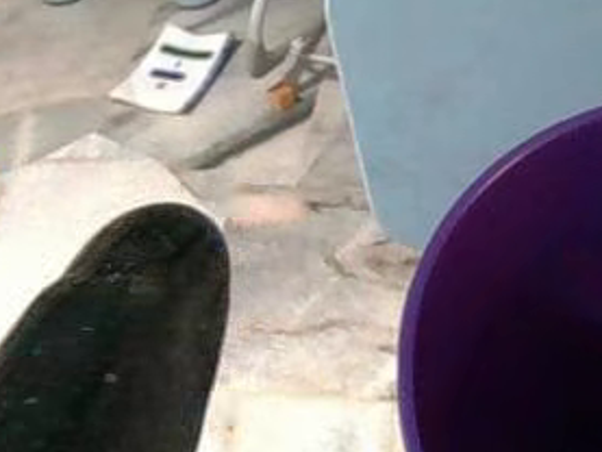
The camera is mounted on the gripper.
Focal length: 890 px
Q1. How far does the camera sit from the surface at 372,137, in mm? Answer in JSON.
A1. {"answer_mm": 464}

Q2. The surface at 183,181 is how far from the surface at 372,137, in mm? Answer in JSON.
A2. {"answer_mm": 779}

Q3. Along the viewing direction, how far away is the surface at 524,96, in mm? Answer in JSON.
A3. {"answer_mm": 437}

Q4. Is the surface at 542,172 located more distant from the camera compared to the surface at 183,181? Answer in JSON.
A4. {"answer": false}

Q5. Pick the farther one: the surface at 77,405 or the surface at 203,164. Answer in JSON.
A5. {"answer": "surface at 203,164"}

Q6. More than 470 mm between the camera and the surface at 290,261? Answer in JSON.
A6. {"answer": true}

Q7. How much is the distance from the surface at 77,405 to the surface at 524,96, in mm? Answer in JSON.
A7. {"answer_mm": 398}

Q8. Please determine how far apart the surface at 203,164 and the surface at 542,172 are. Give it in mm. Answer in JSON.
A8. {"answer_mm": 916}

